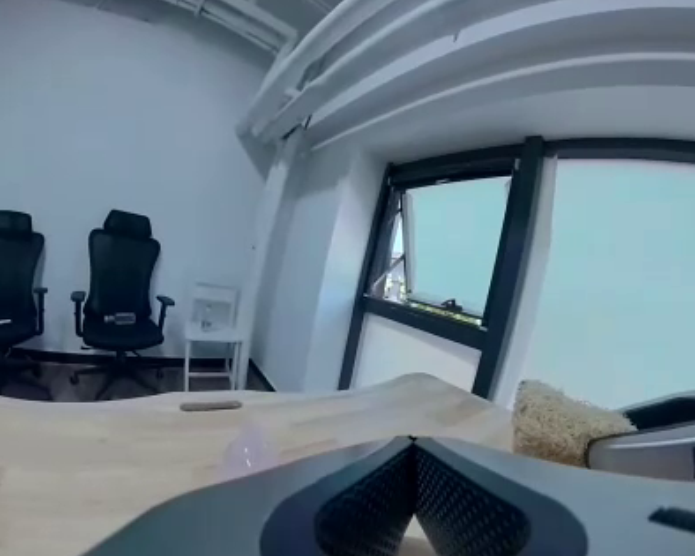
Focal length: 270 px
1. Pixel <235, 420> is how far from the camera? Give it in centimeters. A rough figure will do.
44 cm
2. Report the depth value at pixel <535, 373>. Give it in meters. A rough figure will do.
0.83 m
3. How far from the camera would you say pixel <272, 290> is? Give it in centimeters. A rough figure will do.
223 cm
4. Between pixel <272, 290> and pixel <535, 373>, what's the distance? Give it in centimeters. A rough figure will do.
197 cm
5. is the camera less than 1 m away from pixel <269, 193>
nope
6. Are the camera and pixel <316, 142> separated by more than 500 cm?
nope
